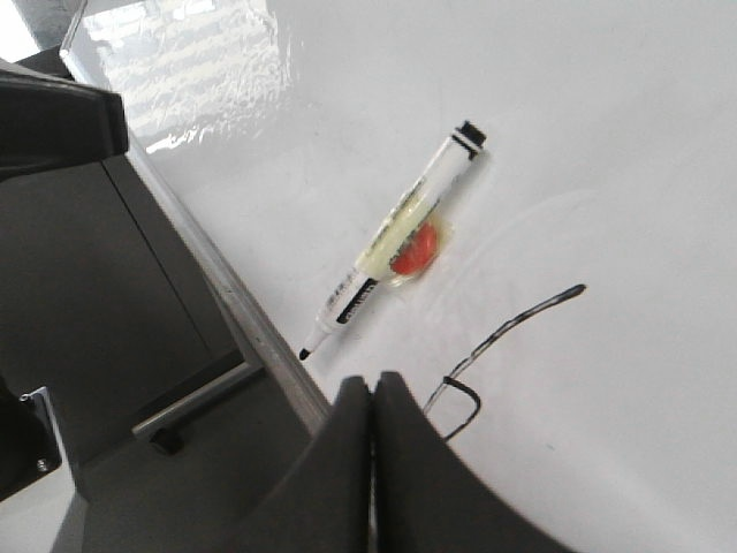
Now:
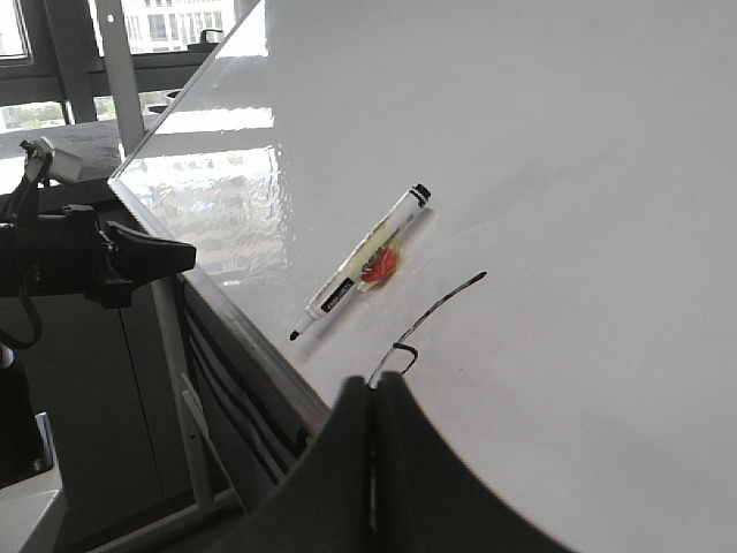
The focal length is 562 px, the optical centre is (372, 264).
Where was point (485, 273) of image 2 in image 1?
[584, 287]
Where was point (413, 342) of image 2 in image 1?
[474, 382]
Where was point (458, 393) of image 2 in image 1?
[552, 488]
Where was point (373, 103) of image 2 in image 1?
out of view
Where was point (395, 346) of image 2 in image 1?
[447, 381]
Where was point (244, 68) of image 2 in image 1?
out of view
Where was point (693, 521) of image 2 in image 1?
out of view
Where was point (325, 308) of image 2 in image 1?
[341, 320]
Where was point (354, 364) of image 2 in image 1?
hidden
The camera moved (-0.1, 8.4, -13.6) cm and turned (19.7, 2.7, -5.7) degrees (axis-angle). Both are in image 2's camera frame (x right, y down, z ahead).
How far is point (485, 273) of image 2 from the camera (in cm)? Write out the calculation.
Same point in image 1: (584, 287)
Lens distortion: small
With the camera's turn undone = (584, 287) rotated by (-19.7, -2.7, 5.7) degrees = (557, 511)
Parallax in y = 511 - 273 = 238 px
Pixels from centre = 511 - 264 = 247 px
Depth = (focal length * move down - pixels from centre * move ahead) / parallax = (562 * 8.4 - 247 * (-13.6)) / 238 = (4720.8 - (-3359.2)) / 238 = 8080 / 238 = 33.9 cm
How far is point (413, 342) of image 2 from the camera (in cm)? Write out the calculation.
Same point in image 1: (474, 382)
Lens distortion: small
With the camera's turn undone = (474, 382) rotated by (-19.7, -2.7, 5.7) degrees = (435, 617)
Parallax in y = 617 - 342 = 275 px
Pixels from centre = 617 - 264 = 353 px
Depth = (focal length * move down - pixels from centre * move ahead) / parallax = (562 * 8.4 - 353 * (-13.6)) / 275 = (4720.8 - (-4800.8)) / 275 = 9521.6 / 275 = 34.6 cm
